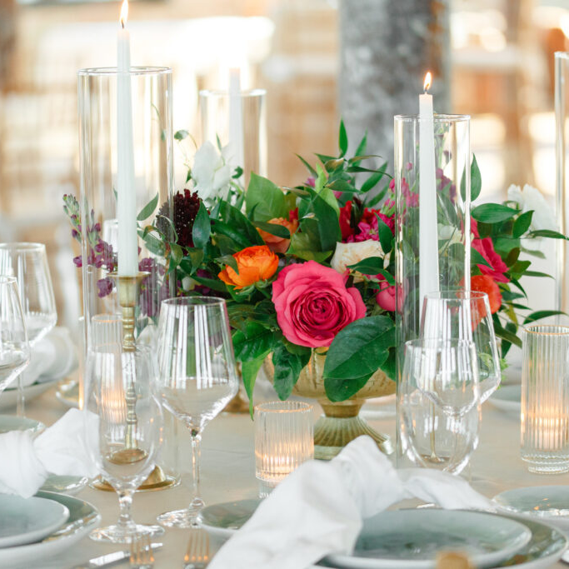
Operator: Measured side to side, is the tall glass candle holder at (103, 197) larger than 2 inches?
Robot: yes
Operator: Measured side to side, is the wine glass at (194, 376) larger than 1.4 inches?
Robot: yes
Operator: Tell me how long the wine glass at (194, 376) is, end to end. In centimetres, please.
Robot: roughly 21.0 centimetres
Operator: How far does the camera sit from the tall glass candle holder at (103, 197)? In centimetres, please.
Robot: roughly 169.5 centimetres
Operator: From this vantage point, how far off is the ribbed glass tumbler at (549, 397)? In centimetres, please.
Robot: roughly 171.4 centimetres
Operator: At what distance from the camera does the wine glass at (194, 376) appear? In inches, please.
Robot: roughly 59.0 inches
